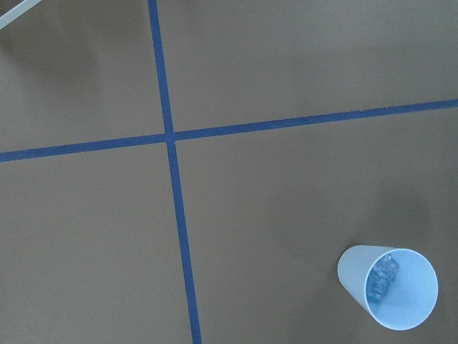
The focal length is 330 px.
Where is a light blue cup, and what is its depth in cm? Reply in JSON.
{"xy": [408, 304], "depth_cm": 34.2}
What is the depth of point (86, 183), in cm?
37.0
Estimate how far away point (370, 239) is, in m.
0.41
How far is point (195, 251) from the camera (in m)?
0.38
